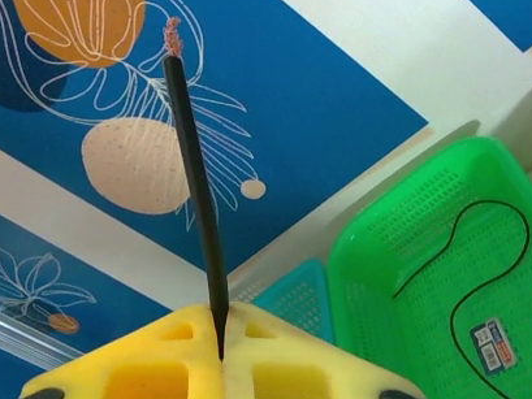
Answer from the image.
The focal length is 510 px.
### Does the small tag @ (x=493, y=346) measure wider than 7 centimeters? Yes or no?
no

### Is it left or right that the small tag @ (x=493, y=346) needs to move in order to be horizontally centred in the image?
left

